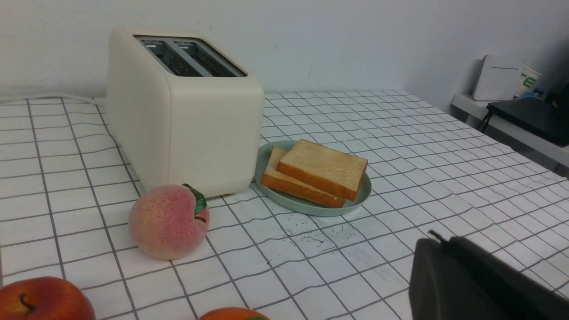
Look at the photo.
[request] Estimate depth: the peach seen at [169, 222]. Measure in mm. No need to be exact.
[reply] 383 mm
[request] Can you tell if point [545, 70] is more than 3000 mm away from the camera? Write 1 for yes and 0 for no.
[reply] 0
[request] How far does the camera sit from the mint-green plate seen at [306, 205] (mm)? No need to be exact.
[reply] 554 mm
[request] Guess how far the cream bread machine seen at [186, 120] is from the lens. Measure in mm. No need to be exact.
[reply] 422 mm
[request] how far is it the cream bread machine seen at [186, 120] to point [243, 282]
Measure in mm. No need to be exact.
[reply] 181 mm
